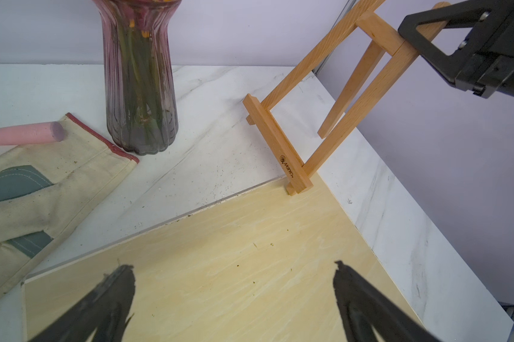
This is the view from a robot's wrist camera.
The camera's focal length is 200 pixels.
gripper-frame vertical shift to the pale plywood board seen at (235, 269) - 6in down
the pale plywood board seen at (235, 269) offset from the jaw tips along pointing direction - 5in
